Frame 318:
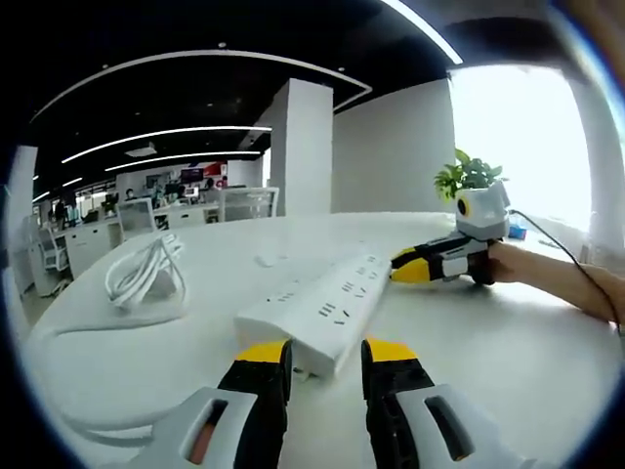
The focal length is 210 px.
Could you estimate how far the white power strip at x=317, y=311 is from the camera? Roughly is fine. Estimated at 15 centimeters.
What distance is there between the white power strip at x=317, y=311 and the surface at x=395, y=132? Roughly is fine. That's roughly 310 centimeters.
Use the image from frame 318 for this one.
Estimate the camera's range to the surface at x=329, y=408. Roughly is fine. Roughly 9 centimeters from the viewpoint.
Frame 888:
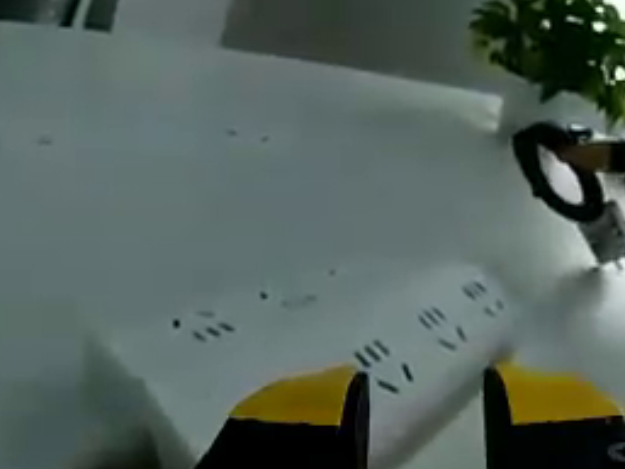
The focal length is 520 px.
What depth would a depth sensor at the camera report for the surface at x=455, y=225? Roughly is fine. Depth: 43 centimeters.
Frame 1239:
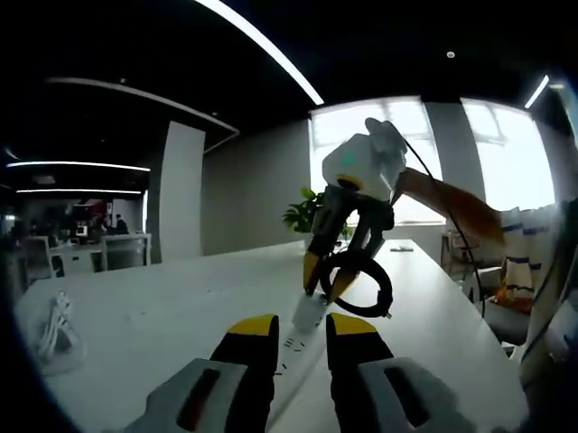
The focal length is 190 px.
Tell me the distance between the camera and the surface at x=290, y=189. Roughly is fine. Maybe 273 centimeters.
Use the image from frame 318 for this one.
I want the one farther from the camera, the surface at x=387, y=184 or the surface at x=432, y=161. The farther one is the surface at x=387, y=184.
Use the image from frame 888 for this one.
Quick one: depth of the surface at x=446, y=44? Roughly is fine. About 253 centimeters from the camera.
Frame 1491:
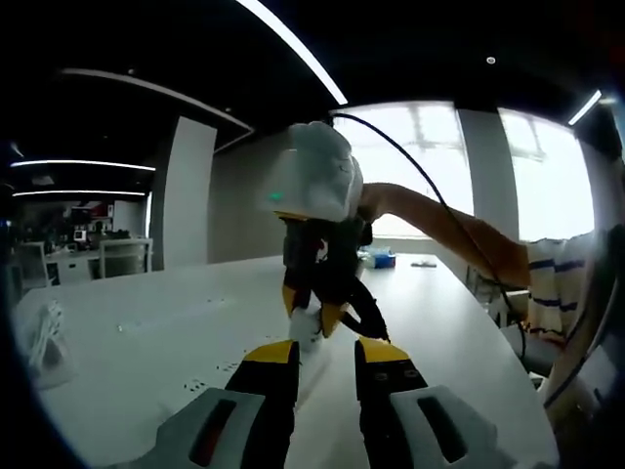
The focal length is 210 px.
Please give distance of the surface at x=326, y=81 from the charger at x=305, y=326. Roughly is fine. The distance is about 233 centimeters.
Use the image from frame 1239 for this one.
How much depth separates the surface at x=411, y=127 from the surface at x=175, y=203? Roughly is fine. 40 centimeters, approximately.
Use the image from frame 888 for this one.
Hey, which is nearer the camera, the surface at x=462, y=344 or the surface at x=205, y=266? The surface at x=462, y=344 is in front.
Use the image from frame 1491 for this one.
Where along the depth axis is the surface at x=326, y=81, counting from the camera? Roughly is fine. Its depth is about 167 centimeters.
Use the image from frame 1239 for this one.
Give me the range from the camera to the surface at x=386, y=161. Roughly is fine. Approximately 15 centimeters.
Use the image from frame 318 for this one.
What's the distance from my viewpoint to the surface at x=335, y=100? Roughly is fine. The surface at x=335, y=100 sits about 304 centimeters away.
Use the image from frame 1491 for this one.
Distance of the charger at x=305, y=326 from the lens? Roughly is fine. 21 centimeters.
